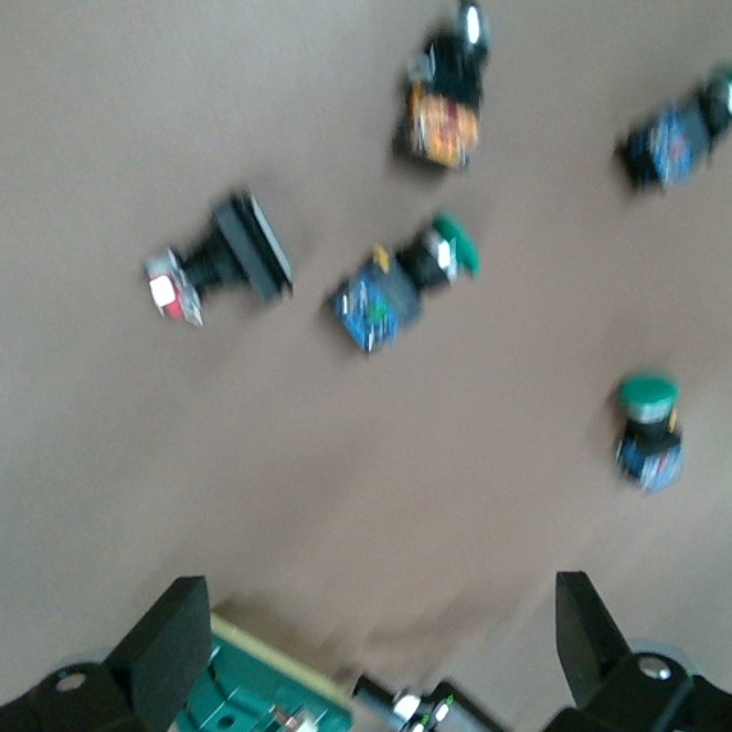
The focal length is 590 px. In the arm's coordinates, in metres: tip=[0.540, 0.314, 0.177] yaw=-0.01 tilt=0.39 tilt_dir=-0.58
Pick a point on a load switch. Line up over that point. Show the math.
Load switch: pixel (260, 693)
Going straight down, the gripper lands at: (292, 381)
Error right in the image: about -0.038 m
Error up in the image: about -0.165 m
Image right, in the arm's axes = (cos(yaw), sin(yaw)) = (cos(-0.01), sin(-0.01)) = (1.000, -0.010)
Image up, in the arm's axes = (-sin(yaw), cos(yaw)) = (0.010, 1.000)
Move = error right * image right + error up * image up = -0.038 * (1.000, -0.010) + (-0.165) * (0.010, 1.000) = (-0.040, -0.165) m
Target = tip + move = (0.540, 0.314) + (-0.040, -0.165) = (0.500, 0.149) m
Length of the move = sqrt((-0.040)^2 + (-0.165)^2) = 0.170 m
Lined up before moving (within 0.02 m)? 0.170 >= 0.02, so no
